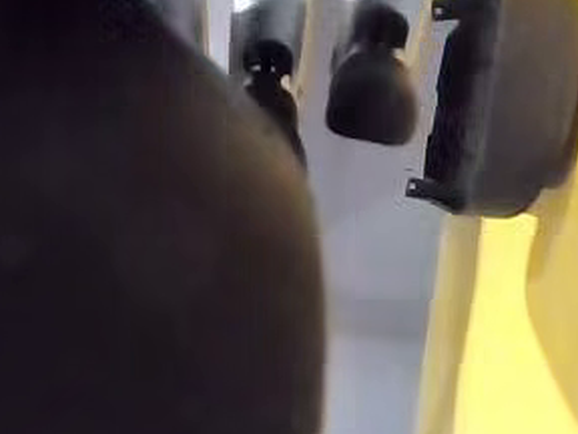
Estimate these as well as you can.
I'd like the distance from the camera to point <19, 95>. (in cm) A rough figure will do. Answer in a sentence.
Answer:
Point <19, 95> has a depth from the camera of 9 cm.
How much further away from here is point <576, 354> than point <165, 55>? (in cm) A rough figure will do. Answer in a sentence.
Answer:
With point <165, 55> set to zero depth, point <576, 354> sits at 7 cm.
What distance separates point <135, 420> from the camera? (in cm) A rough figure will do. Answer in a sentence.
Answer:
The distance between the lens and point <135, 420> is 8 cm.
